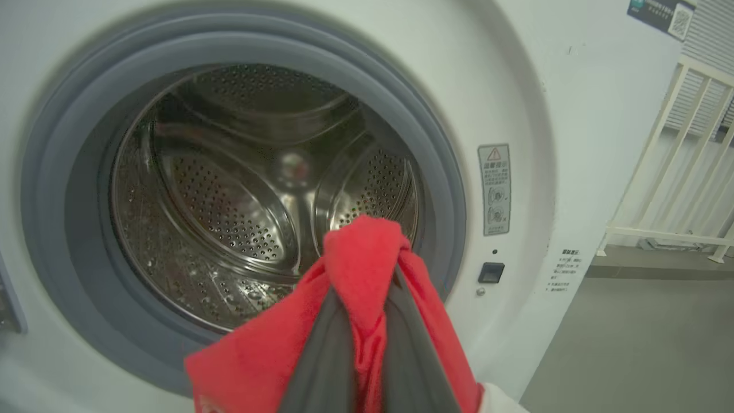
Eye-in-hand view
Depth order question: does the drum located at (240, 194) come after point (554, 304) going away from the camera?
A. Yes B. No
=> A
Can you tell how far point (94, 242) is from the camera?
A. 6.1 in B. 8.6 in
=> B
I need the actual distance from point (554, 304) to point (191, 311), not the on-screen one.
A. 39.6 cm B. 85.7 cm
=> A
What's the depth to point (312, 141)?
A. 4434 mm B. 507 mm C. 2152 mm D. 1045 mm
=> B
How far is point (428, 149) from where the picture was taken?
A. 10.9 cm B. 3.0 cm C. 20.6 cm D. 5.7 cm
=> C
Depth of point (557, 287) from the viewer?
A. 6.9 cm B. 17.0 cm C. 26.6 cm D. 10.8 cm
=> C
